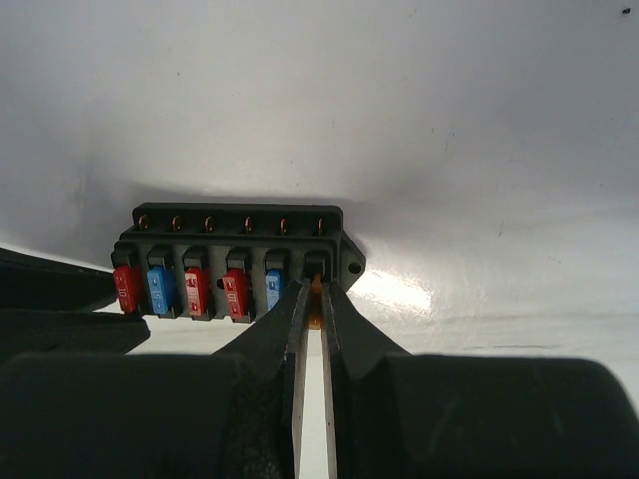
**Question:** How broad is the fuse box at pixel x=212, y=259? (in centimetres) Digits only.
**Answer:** 4.9

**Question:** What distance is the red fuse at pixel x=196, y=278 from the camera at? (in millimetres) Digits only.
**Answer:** 149

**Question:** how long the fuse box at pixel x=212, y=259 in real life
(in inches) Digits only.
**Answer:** 4.0

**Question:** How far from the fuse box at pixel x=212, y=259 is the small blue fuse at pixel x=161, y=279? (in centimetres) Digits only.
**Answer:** 2.1

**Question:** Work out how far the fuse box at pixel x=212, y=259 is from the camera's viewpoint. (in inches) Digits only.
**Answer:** 6.1

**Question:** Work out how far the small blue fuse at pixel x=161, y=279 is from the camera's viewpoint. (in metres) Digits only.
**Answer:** 0.151

